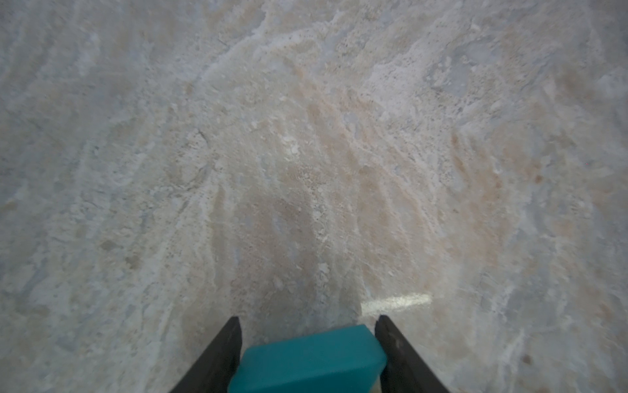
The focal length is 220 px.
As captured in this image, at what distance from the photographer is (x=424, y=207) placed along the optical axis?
0.120 meters

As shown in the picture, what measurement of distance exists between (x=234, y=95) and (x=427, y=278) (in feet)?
0.450

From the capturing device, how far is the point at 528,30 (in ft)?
0.448

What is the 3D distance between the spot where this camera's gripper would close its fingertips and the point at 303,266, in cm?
2.5

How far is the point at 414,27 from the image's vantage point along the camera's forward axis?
129mm

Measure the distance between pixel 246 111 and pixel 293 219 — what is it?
2.29 inches

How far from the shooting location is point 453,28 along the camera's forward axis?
13.2cm

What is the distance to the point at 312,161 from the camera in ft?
0.382

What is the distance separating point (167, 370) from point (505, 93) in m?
0.229

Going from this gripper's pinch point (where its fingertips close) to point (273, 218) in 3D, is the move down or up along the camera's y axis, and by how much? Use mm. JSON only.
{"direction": "up", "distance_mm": 41}

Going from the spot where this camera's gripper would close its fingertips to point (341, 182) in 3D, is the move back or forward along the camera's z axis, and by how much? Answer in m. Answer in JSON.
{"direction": "forward", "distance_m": 0.022}

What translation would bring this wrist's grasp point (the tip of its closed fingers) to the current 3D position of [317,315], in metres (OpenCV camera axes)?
(0.004, 0.004, 0.014)

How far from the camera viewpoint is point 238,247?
0.109 meters

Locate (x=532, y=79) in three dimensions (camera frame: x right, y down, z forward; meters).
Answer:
(0.136, -0.069, 0.134)

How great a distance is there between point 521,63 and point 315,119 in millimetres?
132

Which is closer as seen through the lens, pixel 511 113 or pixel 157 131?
pixel 157 131

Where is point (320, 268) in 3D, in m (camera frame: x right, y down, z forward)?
(0.006, 0.033, 0.112)

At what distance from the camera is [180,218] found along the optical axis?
0.353ft

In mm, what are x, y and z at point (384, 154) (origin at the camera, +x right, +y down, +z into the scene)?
(42, -23, 121)

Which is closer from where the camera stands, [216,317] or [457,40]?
[216,317]

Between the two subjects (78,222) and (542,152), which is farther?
(542,152)

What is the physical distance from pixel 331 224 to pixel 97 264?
4.41 inches

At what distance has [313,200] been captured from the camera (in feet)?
0.376

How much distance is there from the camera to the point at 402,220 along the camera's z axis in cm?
11.8

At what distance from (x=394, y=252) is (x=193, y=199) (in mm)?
106
